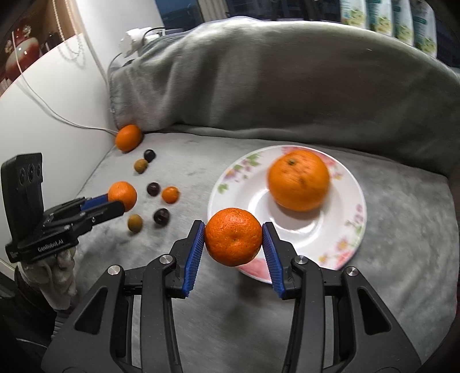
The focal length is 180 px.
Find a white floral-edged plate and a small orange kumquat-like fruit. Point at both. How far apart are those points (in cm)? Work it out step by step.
White floral-edged plate: at (349, 229), depth ~ 14.9 cm
Small orange kumquat-like fruit: at (171, 194), depth ~ 25.1 cm
Offset in the image plane ~ 21.4 cm
Depth offset = 25.1 - 14.9 = 10.2 cm
Straight-line distance = sqrt(offset in the image plane**2 + depth offset**2) = sqrt(21.4**2 + 10.2**2) = 23.7 cm
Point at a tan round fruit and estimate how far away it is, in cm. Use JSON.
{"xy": [134, 223], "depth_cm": 23.0}
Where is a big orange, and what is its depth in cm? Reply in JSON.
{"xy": [129, 137], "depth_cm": 37.7}
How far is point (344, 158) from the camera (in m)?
0.23
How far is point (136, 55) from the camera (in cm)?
33.3
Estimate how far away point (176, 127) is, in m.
0.38
